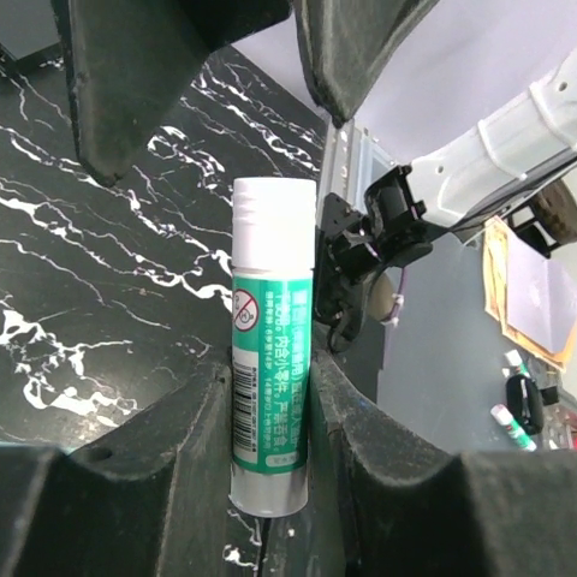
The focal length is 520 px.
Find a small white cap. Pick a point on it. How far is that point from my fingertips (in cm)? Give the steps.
Where the fingertips would meet: pixel (269, 355), depth ~ 14.9 cm
Small white cap: pixel (274, 201), depth ~ 11.7 cm
Forward = object depth - fingertip depth = 11.7 - 14.9 = -3.2 cm
Right of the fingertips ~ 0.2 cm
Down from the fingertips ~ -3.8 cm
Straight-line distance = sqrt(forward**2 + right**2 + down**2) = sqrt((-3.2)**2 + 0.2**2 + (-3.8)**2) = 5.0 cm
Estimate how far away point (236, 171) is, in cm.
59.1
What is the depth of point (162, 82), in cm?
16.9
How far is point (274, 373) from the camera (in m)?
0.122
